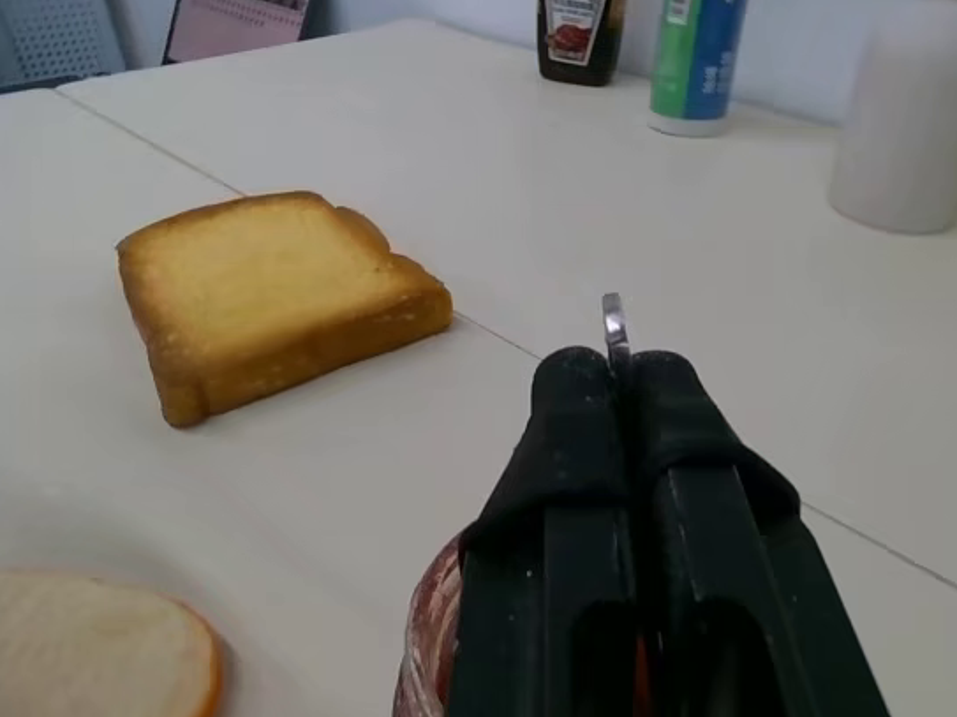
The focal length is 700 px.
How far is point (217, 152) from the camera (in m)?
0.447
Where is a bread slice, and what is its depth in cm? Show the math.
Position in the image: (263, 293)
Edges: (142, 336), (387, 243)
Size in pixels = √((387 - 142)² + (336 - 243)²) = 262 px
Physical size ≈ 10.4 cm
Depth = focal length × physical size / size in pixels = 700 × 10.4 / 262 = 27.8 cm
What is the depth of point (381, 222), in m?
0.373
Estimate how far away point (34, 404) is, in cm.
24.8
